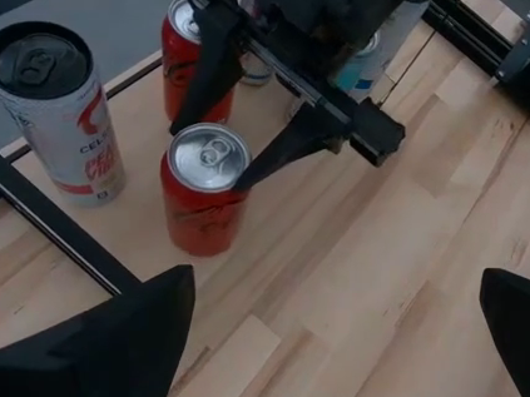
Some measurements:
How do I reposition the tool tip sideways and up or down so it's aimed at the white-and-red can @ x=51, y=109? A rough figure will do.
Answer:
Left by 16 cm, then up by 4 cm.
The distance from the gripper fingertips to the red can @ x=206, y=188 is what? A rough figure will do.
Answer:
Approximately 18 cm.
